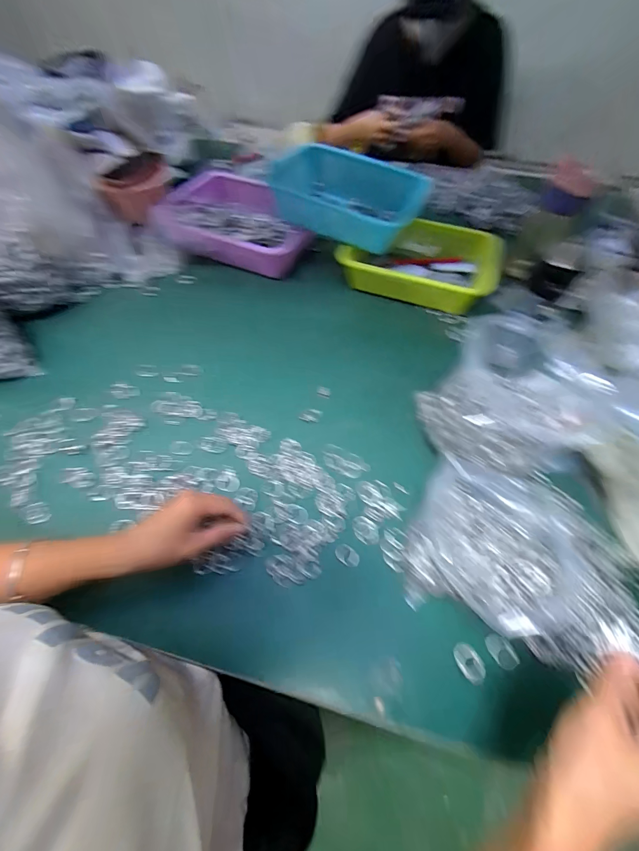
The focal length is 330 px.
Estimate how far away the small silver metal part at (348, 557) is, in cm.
38.5
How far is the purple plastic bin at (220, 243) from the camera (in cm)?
69.5
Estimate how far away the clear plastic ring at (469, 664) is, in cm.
32.9
